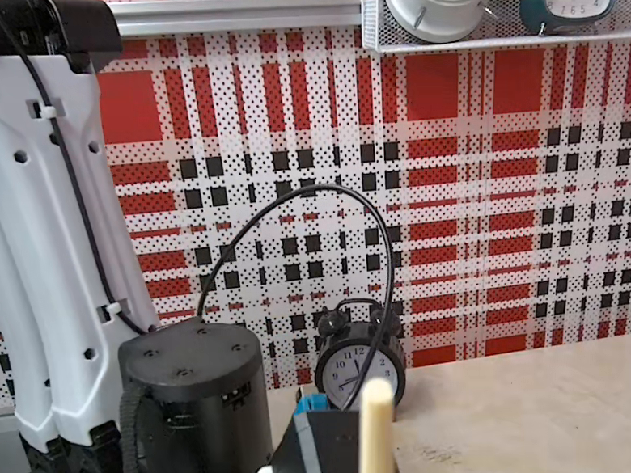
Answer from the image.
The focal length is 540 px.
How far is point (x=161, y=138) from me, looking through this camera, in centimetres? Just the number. 67.9
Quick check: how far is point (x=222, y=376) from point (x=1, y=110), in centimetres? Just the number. 16.3
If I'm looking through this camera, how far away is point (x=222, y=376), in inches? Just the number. 8.9
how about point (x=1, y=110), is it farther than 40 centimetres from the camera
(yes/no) No.
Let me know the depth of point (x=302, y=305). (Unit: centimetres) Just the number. 73.8
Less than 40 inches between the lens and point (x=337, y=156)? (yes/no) Yes.
